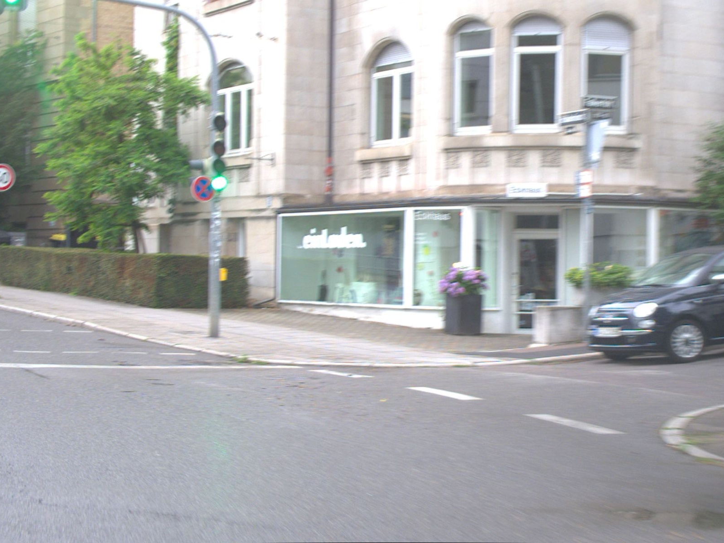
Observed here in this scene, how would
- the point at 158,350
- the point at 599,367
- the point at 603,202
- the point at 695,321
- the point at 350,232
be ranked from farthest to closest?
the point at 350,232, the point at 603,202, the point at 158,350, the point at 599,367, the point at 695,321

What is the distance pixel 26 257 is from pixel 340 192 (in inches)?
403

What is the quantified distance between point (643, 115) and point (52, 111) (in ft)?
69.8

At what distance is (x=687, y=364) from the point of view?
19.8 meters

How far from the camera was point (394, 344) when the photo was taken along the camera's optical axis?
25460 mm

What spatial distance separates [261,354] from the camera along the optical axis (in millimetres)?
23078

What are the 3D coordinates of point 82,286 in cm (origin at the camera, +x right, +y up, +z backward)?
(-646, -34, -3596)

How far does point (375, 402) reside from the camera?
1595 cm

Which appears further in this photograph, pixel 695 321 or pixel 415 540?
pixel 695 321

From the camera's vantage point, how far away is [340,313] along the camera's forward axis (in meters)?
30.8

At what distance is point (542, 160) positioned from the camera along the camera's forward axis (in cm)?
2778

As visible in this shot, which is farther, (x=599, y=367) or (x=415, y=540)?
(x=599, y=367)

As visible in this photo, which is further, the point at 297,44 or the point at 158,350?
the point at 297,44

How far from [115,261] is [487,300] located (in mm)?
10930

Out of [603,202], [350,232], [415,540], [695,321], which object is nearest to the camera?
[415,540]

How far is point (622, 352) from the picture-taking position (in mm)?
20257

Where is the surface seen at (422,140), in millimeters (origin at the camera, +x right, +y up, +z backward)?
(1201, 2576, -30560)

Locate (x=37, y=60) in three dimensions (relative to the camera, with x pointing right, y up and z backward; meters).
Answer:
(-9.78, 6.31, -46.80)

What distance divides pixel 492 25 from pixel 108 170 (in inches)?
421

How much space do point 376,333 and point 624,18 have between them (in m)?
7.15

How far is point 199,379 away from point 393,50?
14.2 m

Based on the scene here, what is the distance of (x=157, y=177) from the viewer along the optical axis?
3584 cm

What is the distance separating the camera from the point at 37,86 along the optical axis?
46.8m
